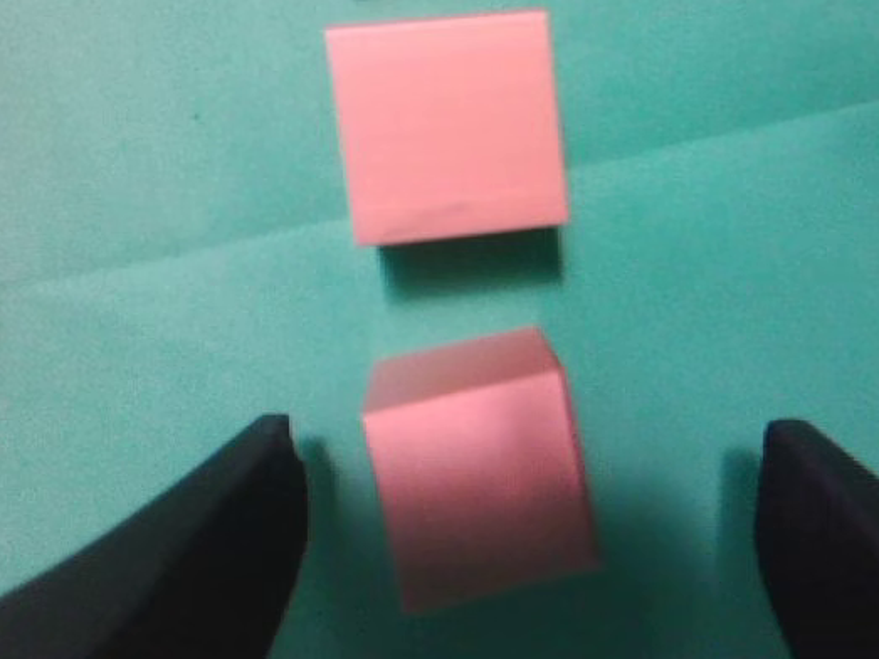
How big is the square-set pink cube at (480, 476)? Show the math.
Actual span ≈ 3.9 cm
Opposite edges: (452, 344), (505, 589)
Apparent span = √((505 − 452)² + (589 − 344)²) = 251 px
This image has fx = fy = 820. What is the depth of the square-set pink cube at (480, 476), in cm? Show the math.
Depth = focal length × actual span ÷ apparent span = 820 × 3.9 ÷ 251 = 12.7 cm
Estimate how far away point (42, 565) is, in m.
0.14
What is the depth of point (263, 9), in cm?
13.4
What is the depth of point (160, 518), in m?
0.09
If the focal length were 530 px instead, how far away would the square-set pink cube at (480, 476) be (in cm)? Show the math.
Depth = focal length × actual span ÷ apparent span = 530 × 3.9 ÷ 251 = 8.2 cm
